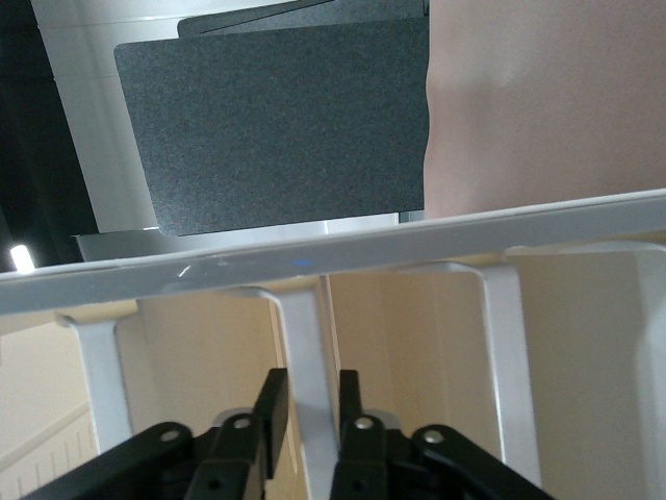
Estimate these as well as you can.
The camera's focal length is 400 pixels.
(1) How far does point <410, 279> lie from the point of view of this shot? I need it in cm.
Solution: 20.6
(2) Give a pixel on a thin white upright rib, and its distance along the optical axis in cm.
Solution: <309, 365>, 12.6 cm
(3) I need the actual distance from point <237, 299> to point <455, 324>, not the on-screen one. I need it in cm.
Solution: 10.4
